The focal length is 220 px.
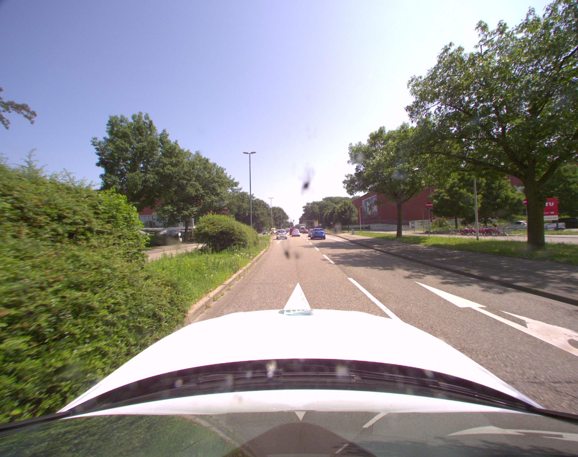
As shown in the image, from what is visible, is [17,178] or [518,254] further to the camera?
[518,254]

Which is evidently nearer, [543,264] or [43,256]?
[43,256]

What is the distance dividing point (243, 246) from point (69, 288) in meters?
9.93

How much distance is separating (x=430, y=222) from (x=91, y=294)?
46068 mm

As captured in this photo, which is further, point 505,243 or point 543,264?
point 505,243

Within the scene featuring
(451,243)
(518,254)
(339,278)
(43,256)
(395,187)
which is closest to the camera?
(43,256)

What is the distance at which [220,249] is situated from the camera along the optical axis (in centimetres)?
1150

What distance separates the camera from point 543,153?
785cm

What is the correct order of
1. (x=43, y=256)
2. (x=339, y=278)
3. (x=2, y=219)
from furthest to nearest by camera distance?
1. (x=339, y=278)
2. (x=43, y=256)
3. (x=2, y=219)

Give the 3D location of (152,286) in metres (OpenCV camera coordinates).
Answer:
(-1.83, 0.76, 2.81)

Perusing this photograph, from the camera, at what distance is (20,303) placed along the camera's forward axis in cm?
151

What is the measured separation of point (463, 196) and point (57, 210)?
36683 mm

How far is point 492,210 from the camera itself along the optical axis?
31.3 meters

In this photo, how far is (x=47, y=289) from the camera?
1725 mm

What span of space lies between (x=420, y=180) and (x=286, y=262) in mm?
11238

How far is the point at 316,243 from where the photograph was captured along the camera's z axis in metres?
23.1

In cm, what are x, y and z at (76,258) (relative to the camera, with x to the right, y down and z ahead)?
(-211, 30, 211)

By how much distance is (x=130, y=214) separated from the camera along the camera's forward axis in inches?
153

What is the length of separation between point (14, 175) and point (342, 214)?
53554 millimetres

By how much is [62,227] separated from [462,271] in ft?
30.3

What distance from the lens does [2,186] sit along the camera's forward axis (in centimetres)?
223

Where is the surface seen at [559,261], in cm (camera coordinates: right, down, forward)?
(846, 107, 688)

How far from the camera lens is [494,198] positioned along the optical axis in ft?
105
